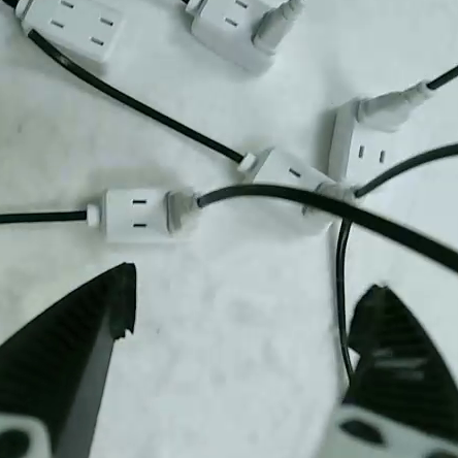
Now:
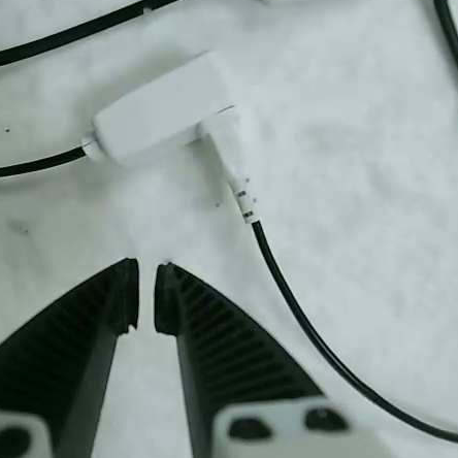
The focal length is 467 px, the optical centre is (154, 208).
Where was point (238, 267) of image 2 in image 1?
[158, 380]
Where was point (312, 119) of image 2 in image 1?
[240, 296]
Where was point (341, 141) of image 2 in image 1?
[253, 318]
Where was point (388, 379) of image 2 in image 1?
out of view
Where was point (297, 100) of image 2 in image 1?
[235, 281]
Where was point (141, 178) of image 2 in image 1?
hidden
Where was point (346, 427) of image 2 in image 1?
on the gripper
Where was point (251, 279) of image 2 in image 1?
[164, 391]
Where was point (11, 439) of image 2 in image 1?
on the gripper
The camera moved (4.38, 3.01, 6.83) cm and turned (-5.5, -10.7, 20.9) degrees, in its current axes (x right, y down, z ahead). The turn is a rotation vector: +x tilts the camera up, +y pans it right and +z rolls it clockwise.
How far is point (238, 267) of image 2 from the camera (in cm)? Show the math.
In image 1: (158, 380)
Lens distortion: small
With the camera's turn undone = (158, 380) rotated by (5.5, 10.7, -20.9) degrees = (297, 308)
Shift in x = 297 - 238 = 59 px
Pixels from centre = 297 - 154 = 143 px
Depth = (focal length × move right - pixels from centre × move ahead) / shift = (467 × 4.38 - 143 × 6.83) / 59 = (2045.46 - 976.69) / 59 = 1068.77 / 59 = 18.1 cm
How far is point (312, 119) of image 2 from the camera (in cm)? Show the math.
In image 1: (240, 296)
Lens distortion: small
With the camera's turn undone = (240, 296) rotated by (5.5, 10.7, -20.9) degrees = (351, 201)
Shift in y = 201 - 119 = 82 px
Pixels from centre = 201 - 208 = -7 px
Depth = (focal length × move down - pixels from centre × move ahead) / shift = (467 × 3.01 - (-7) × 6.83) / 82 = (1405.67 - (-47.81)) / 82 = 1453.48 / 82 = 17.7 cm
